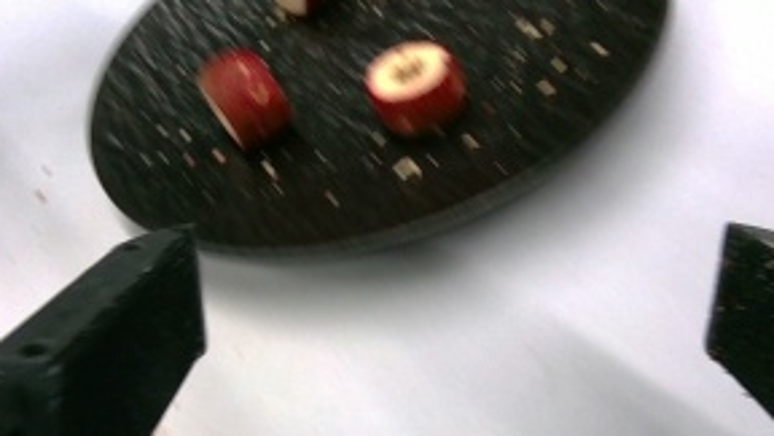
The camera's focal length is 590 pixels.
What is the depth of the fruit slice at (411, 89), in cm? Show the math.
Physical size ≈ 2.8 cm
Edge pixels: (374, 108), (458, 66)
Apparent size = sqrt((458 - 374)^2 + (108 - 66)^2) = 94 px
Distance = focal length * physical size / apparent size = 590 * 2.8 / 94 = 17.6 cm
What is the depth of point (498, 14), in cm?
20.8
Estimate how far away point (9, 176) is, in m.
0.246
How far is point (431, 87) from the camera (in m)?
0.167
